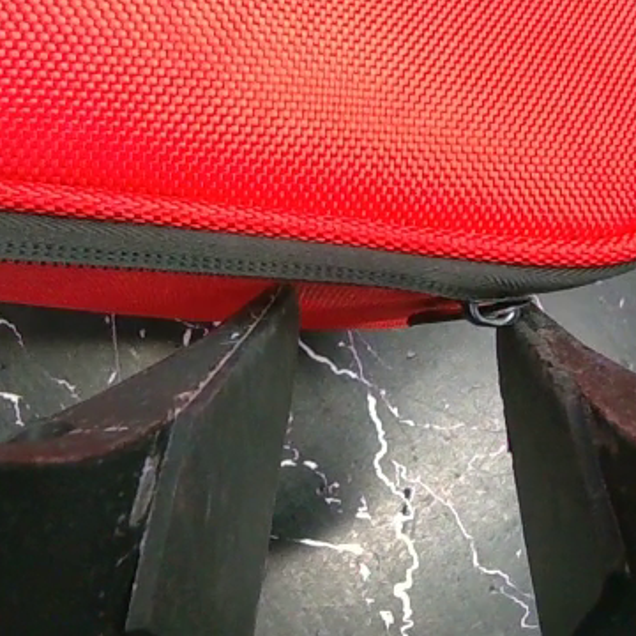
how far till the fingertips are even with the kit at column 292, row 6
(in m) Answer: approx. 0.017 metres
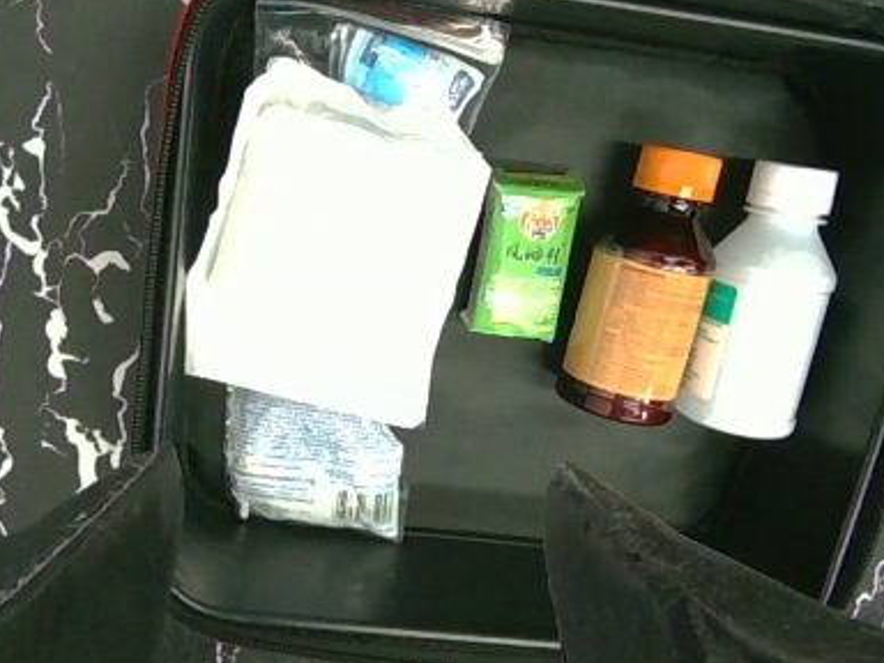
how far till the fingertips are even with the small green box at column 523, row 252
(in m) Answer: approx. 0.159 metres
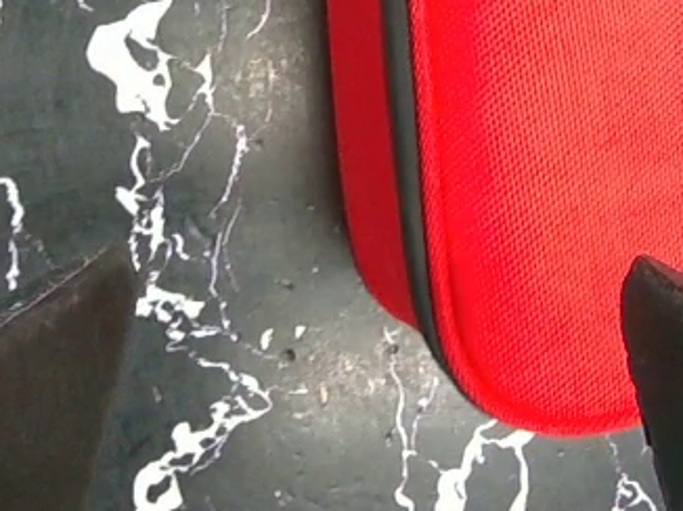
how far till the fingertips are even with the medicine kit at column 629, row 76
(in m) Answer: approx. 0.068 metres
